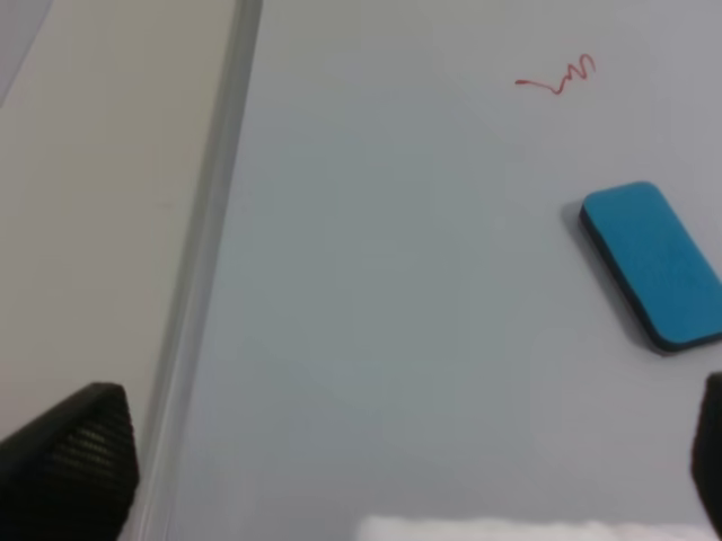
Give me the direct distance from the notes at (566, 78) to the eraser at (654, 262).
a) 0.177 metres
b) 0.335 metres
a
Find out if point (81, 333) is farther than 0.2 metres from the camera
a) No
b) Yes
b
Can you estimate how far point (554, 132) is from point (448, 416)?
a) 0.446 metres
b) 0.160 metres
c) 0.317 metres
d) 0.225 metres
d
Can you estimate how far point (449, 256) is from point (510, 404)?
a) 0.348 metres
b) 0.230 metres
c) 0.100 metres
d) 0.152 metres
c
Camera distance of the notes at (566, 78)?
a) 0.898 metres
b) 0.502 metres
b
